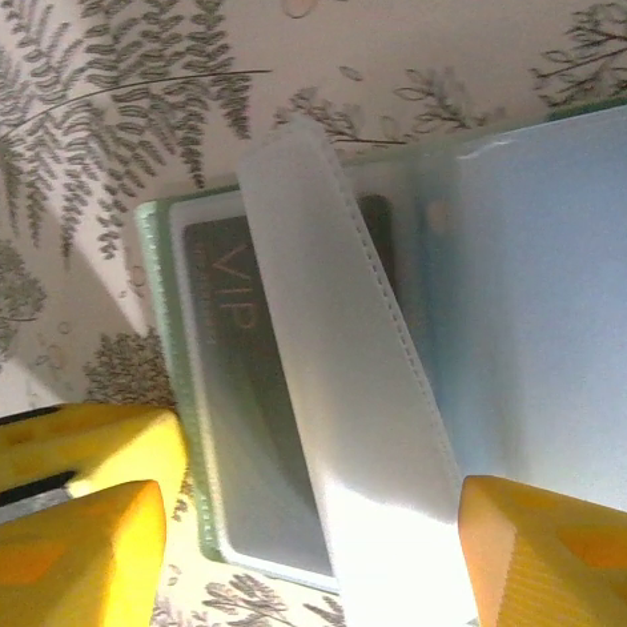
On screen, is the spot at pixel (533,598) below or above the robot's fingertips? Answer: below
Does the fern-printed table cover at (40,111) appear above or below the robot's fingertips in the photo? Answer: above
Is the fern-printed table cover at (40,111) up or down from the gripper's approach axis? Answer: up
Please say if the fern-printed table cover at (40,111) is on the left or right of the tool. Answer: left
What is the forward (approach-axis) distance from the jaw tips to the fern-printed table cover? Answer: 11.1 cm
